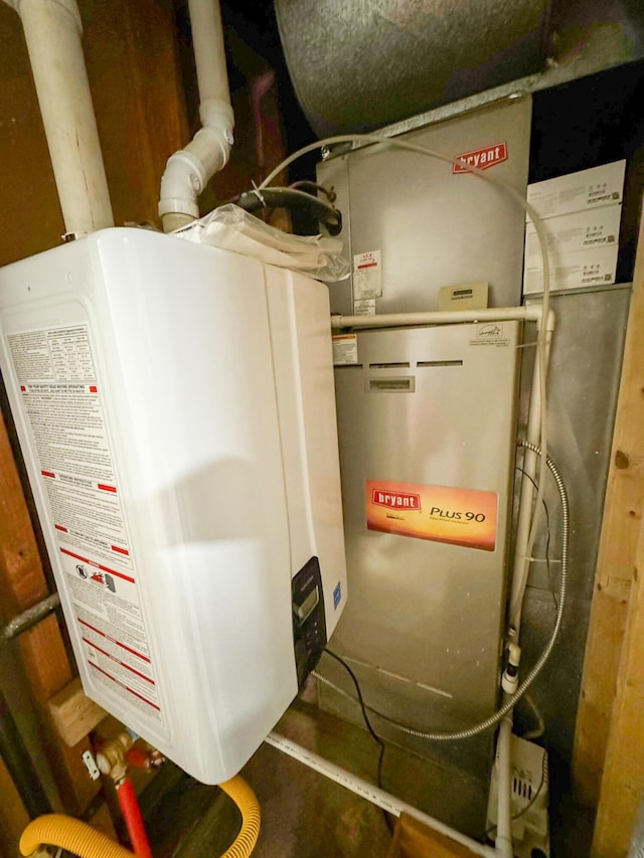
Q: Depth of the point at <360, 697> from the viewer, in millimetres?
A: About 945 millimetres from the camera.
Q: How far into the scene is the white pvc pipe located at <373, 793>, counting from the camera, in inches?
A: 29.1 inches.
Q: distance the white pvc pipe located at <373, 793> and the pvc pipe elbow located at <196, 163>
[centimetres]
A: The distance is about 112.6 centimetres.
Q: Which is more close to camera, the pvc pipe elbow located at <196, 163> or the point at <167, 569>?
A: The nearer one is the point at <167, 569>.
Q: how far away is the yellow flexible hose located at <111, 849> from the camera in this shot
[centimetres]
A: Close to 52.5 centimetres.
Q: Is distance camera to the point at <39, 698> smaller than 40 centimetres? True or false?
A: false
